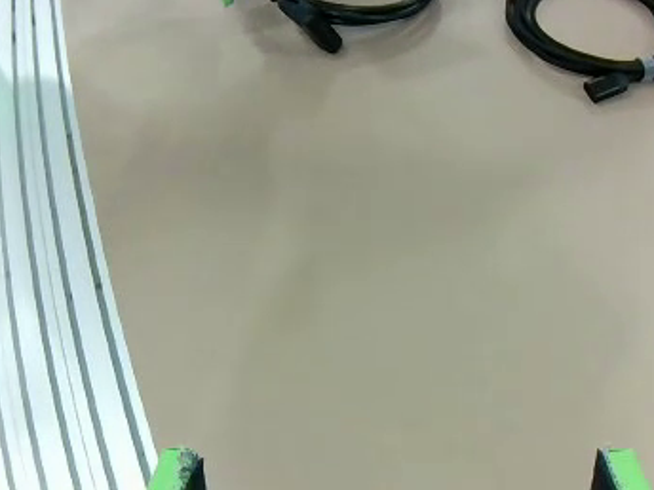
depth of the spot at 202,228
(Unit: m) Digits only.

0.447

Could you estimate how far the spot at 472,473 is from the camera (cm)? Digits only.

34.3

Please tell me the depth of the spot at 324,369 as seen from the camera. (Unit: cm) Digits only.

38.5

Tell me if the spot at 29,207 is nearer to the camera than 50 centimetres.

no

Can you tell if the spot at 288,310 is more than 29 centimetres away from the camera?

yes

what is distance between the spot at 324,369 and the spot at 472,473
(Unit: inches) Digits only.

4.0

